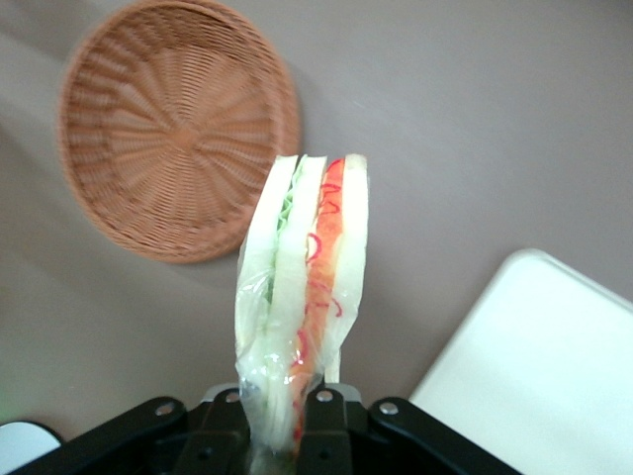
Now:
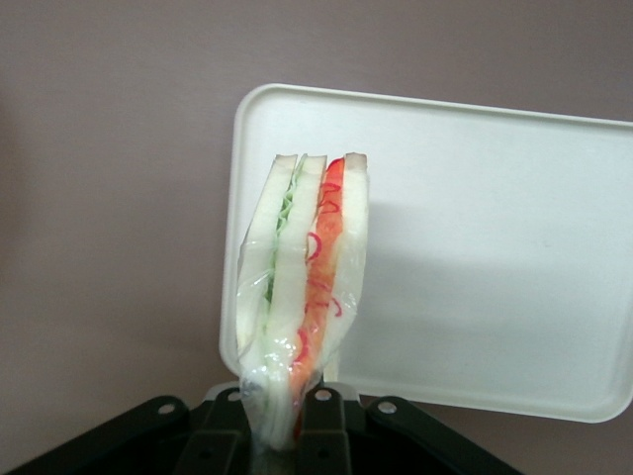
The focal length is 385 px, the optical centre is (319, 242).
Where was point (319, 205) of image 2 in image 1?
moved
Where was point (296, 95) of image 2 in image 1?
[554, 264]
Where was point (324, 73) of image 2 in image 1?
[581, 259]
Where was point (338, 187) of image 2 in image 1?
moved
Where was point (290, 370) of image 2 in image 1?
moved
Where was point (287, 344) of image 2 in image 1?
moved
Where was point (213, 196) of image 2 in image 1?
[458, 300]
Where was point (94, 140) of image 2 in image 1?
[396, 225]
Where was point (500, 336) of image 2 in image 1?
out of view
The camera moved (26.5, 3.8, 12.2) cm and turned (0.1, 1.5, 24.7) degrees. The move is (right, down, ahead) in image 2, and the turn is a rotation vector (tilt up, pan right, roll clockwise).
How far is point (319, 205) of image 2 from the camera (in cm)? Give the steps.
Same point in image 1: it moved, so can't triangulate
Estimated depth ~ 17.3 cm
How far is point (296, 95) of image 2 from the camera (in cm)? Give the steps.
Same point in image 1: (554, 264)
Lens distortion: small
Without the rotation = (554, 264) rotated by (-0.1, -1.5, -24.7) degrees = (529, 168)
Disparity in x = 529 - 296 = 233 px
Pixels from centre = 529 - 319 = 210 px
Depth = (focal length * move right - pixels from centre * move ahead) / disparity = (385 * 26.5 - 210 * 12.2) / 233 = (10202.5 - 2562) / 233 = 7640.5 / 233 = 32.8 cm
